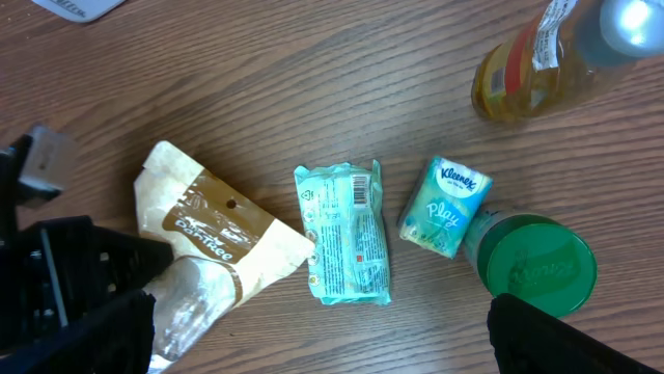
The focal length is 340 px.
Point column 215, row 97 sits 32.3 cm from the camera.
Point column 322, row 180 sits 29.7 cm from the camera.
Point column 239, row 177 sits 32.9 cm from the camera.
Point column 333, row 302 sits 30.1 cm from the camera.
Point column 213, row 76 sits 32.0 cm from the camera.
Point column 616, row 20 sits 12.5 cm from the camera.
